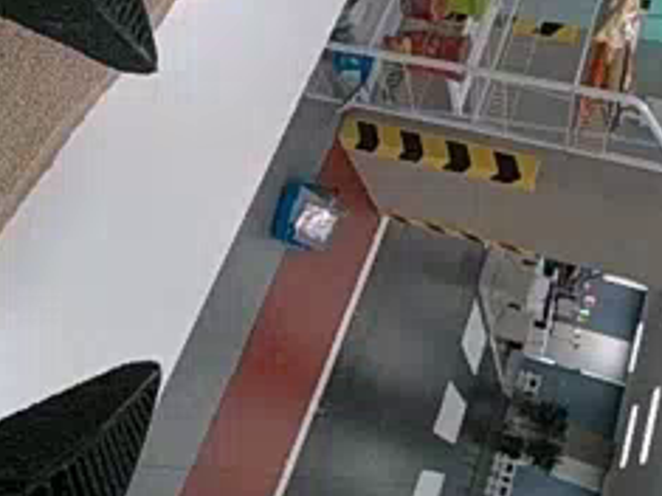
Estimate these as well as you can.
Query: Please report the distance between the lens and the spot at pixel [615, 364].
(a) 33.4 ft
(b) 62.8 ft
(c) 17.8 ft
(d) 117.8 ft
Result: (a) 33.4 ft
Query: What's the depth of the spot at pixel [638, 305] in this frame?
(a) 85.0 ft
(b) 139.4 ft
(c) 51.8 ft
(d) 31.6 ft
Result: (d) 31.6 ft
Query: If you measured from the camera, how much farther would the spot at pixel [305, 195] be than the spot at pixel [125, 342]?
(a) 3.9 ft
(b) 5.8 ft
Result: (b) 5.8 ft
Query: Looking at this photo, is the spot at pixel [100, 325] farther from the camera than the spot at pixel [581, 317]?
(a) Yes
(b) No
Result: (b) No
Query: How far does the camera sit from the spot at pixel [559, 201]?
(a) 25.4 ft
(b) 16.8 ft
(c) 11.1 ft
(d) 7.3 ft
Result: (d) 7.3 ft
